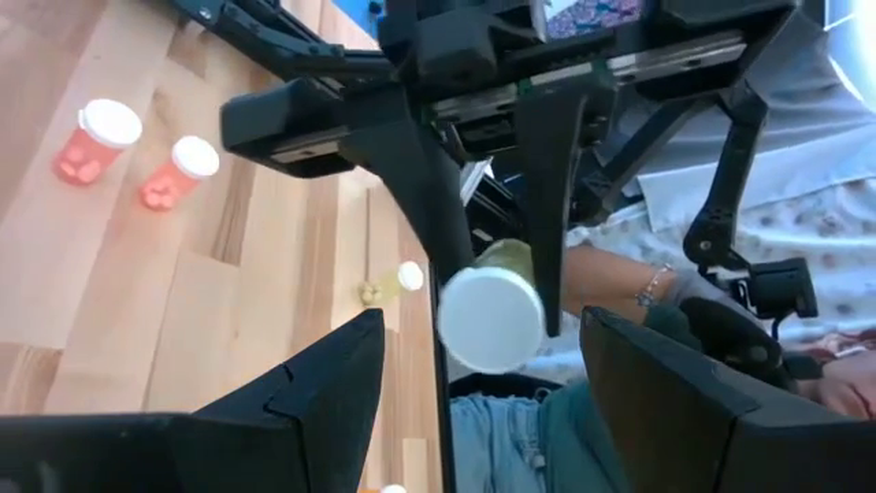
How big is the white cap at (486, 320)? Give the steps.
Physical span ≈ 2.7 cm
Edge pixels: (437, 320), (544, 320)
Span in the image = 544 − 437 = 107 px
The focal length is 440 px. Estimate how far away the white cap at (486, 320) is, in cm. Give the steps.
Depth = focal length × physical span / span in the image = 440 × 2.7 / 107 = 11.1 cm
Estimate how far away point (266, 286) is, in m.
0.35
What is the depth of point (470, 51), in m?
0.14
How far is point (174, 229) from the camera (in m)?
0.31
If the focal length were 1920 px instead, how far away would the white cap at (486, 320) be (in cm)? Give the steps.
Depth = focal length × physical span / span in the image = 1920 × 2.7 / 107 = 48.4 cm
